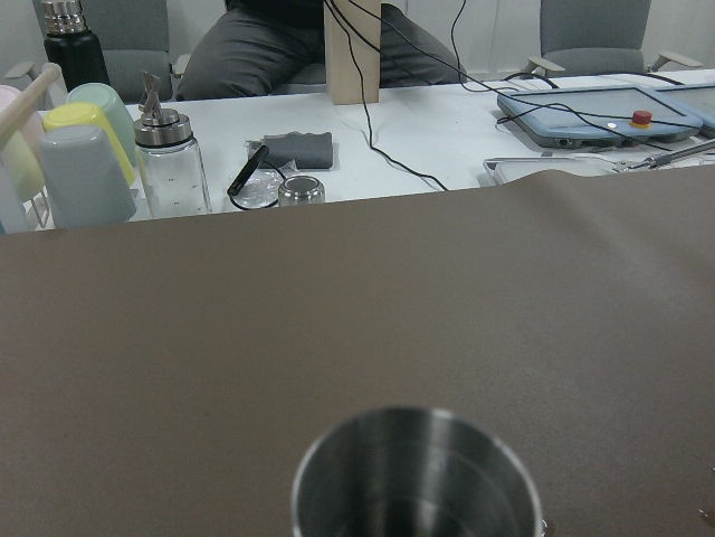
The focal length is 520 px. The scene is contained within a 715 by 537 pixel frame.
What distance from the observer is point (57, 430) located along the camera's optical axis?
27.2 cm

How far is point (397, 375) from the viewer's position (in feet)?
1.007

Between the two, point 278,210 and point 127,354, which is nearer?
point 127,354

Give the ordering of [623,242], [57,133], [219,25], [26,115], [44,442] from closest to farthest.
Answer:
[44,442] → [623,242] → [57,133] → [26,115] → [219,25]

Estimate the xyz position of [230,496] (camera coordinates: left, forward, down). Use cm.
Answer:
(6.0, 24.3, 10.5)

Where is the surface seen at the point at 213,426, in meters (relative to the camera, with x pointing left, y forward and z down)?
(0.077, 0.276, 0.082)

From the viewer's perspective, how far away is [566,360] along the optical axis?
0.317m

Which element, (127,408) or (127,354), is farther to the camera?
(127,354)

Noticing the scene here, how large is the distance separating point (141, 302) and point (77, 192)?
0.561ft

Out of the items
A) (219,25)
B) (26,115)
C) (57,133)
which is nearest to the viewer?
(57,133)

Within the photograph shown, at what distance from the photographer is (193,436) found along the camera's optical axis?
0.271 metres

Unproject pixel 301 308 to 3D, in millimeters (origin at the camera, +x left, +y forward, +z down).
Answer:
(39, 356, 25)

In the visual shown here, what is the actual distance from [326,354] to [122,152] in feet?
1.172

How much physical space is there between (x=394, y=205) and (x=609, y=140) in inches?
21.11

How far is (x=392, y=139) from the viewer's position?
34.93 inches

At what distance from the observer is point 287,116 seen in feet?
3.185

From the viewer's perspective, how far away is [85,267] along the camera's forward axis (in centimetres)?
39.3

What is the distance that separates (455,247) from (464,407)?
0.538ft

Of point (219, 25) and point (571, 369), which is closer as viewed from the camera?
point (571, 369)

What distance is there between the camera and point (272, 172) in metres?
0.742

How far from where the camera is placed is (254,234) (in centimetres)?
43.3

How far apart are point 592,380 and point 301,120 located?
77.4 cm

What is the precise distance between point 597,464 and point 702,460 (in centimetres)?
5.4
